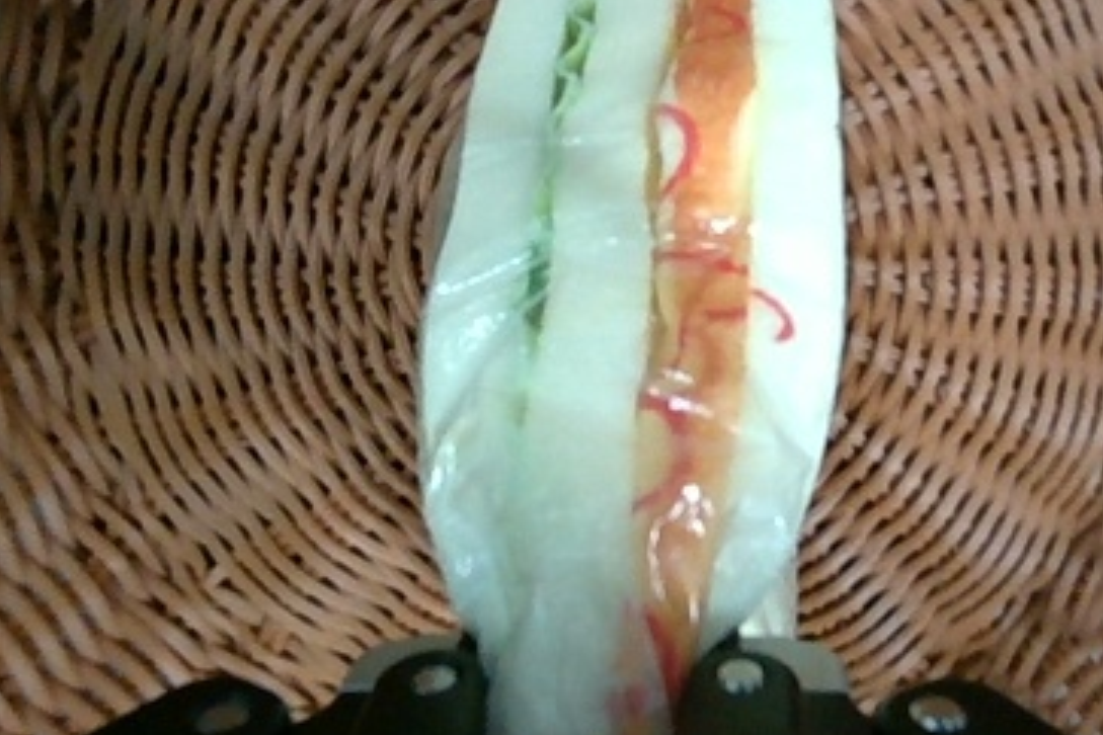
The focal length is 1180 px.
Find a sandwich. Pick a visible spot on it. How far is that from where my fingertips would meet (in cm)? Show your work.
Where the fingertips would meet: pixel (622, 584), depth ≈ 16.3 cm
Sandwich: pixel (645, 287), depth ≈ 14.0 cm
Forward = object depth − fingertip depth = 14.0 − 16.3 = -2.3 cm
Right of the fingertips ≈ 0.5 cm
Down from the fingertips ≈ -4.3 cm
Straight-line distance = √(forward² + right² + down²) = √((-2.3)² + 0.5² + (-4.3)²) = 4.9 cm
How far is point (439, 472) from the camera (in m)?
0.134
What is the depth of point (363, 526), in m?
0.228
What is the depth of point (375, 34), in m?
0.217
